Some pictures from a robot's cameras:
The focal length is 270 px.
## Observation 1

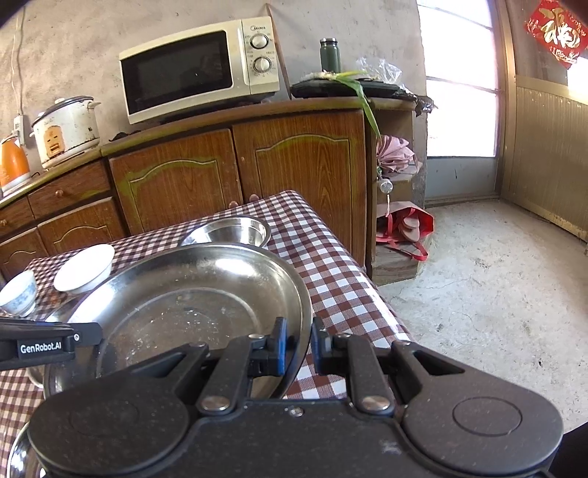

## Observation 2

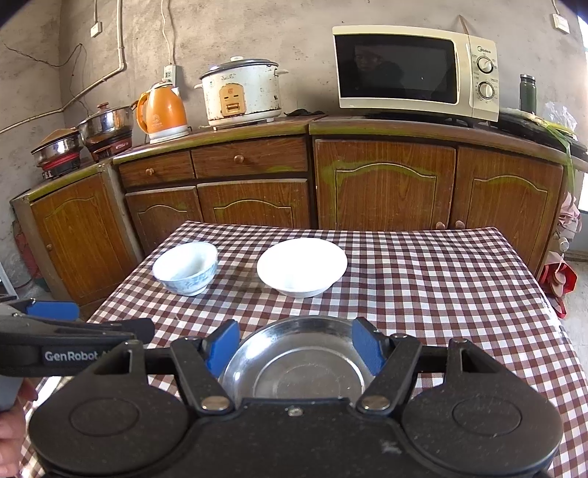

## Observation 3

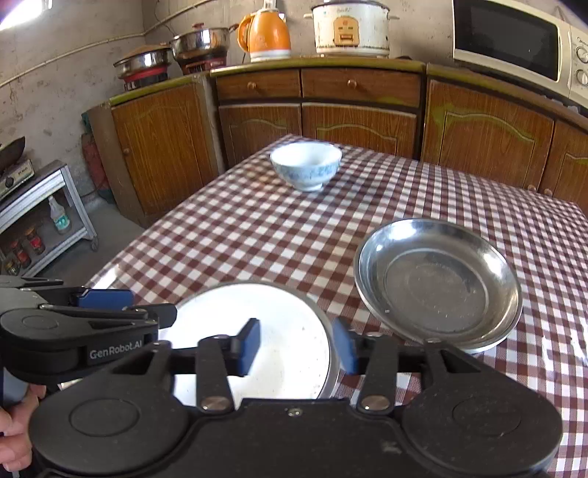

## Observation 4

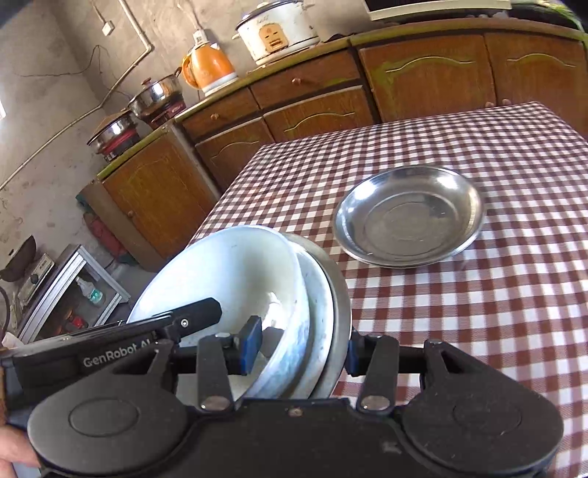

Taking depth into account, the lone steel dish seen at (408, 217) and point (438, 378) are 34.0 cm apart.
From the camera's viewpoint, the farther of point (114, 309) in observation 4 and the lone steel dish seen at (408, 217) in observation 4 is point (114, 309) in observation 4.
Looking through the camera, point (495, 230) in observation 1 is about 131.7 cm away.
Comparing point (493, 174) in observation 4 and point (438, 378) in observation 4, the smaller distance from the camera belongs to point (438, 378) in observation 4.
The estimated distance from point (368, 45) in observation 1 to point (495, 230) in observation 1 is 124.7 cm.
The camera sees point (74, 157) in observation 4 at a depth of 146.5 cm.
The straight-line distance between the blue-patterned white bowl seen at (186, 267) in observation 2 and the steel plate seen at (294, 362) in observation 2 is 30.9 cm.
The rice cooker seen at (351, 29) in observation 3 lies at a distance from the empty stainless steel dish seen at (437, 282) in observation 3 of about 82.0 cm.
